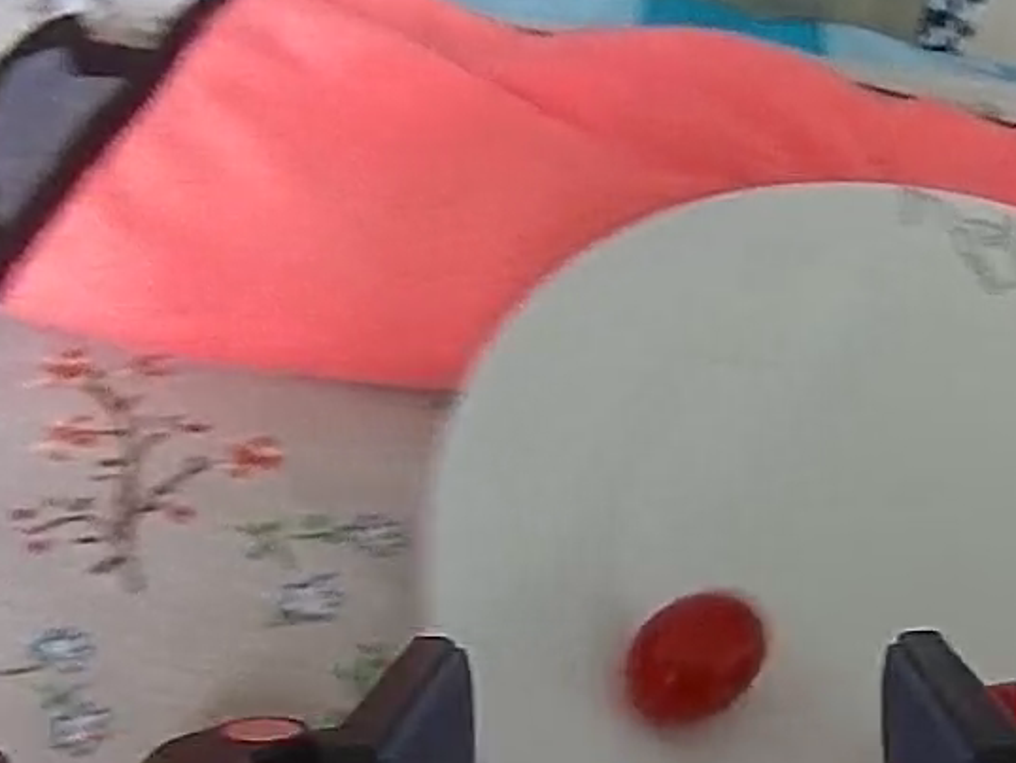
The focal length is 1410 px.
Please report the distance between the lens and the white plate at (875,408). Use centimetres. Format: JSON
Answer: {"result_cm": 29.0}
Determine the physical width of the red cherry tomato at (697,646). Use centimetres. Format: JSON
Answer: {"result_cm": 2.5}
Please tell me the depth of the pink cloth at (352,170) as seen from the camera. Use centimetres. Format: JSON
Answer: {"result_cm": 28.6}
Report the depth value at the red cherry tomato at (697,646). Use centimetres. Format: JSON
Answer: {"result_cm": 22.2}
